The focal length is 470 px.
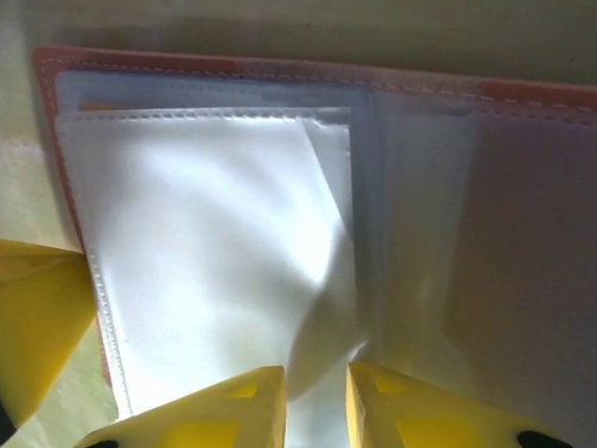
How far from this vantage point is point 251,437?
66 mm

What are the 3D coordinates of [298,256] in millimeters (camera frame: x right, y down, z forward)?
(0, 6, 95)

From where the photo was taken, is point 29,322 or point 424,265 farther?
point 29,322

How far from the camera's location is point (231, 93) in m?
0.088

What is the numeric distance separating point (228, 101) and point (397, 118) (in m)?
0.032

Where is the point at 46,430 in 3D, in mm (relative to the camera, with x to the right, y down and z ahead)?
(-105, 86, 201)

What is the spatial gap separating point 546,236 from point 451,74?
0.029m

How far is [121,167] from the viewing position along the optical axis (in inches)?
4.19

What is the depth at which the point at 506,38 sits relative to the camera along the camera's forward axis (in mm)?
67

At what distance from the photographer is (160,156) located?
0.327 feet

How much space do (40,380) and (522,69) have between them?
4.70 inches

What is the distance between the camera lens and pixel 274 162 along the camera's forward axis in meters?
0.088

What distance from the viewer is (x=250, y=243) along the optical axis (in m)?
0.099

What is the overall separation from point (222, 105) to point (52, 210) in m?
0.080

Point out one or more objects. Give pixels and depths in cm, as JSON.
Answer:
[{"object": "holder", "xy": [547, 276], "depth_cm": 7.5}]

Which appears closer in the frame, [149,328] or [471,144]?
[471,144]

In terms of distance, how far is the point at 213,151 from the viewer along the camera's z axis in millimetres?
93

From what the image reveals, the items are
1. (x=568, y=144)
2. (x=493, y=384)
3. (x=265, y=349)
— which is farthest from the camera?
(x=265, y=349)
